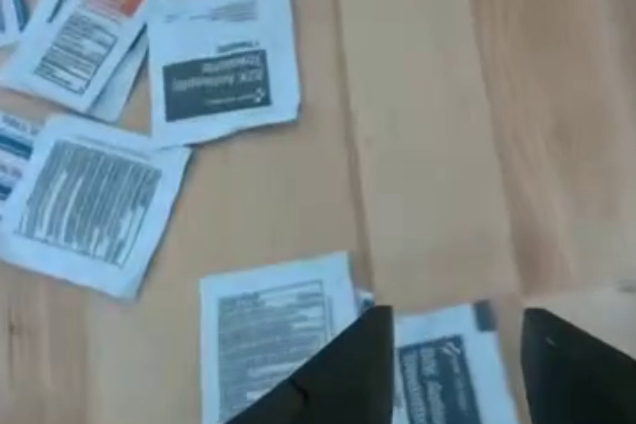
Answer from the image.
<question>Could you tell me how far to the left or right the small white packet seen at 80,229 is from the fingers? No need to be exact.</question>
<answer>0.12 meters left</answer>
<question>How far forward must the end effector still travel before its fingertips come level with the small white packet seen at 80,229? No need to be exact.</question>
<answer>0.08 meters</answer>
